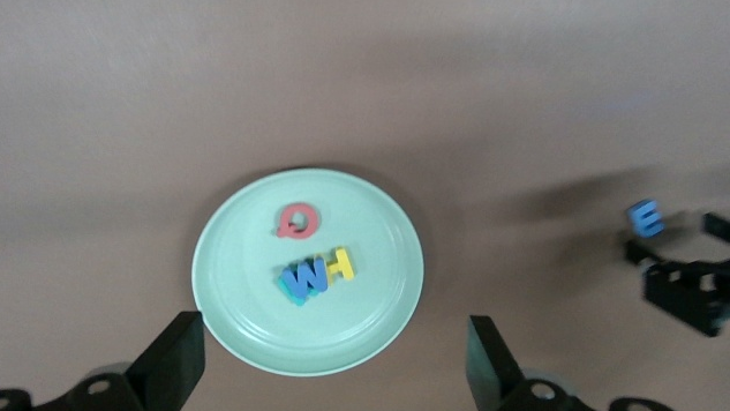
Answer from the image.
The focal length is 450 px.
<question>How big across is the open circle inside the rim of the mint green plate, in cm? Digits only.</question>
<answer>19.1</answer>
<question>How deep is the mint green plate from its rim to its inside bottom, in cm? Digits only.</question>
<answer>2.4</answer>
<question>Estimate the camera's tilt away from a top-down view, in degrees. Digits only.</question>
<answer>22</answer>
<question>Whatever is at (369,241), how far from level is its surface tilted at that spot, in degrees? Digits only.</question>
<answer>3</answer>
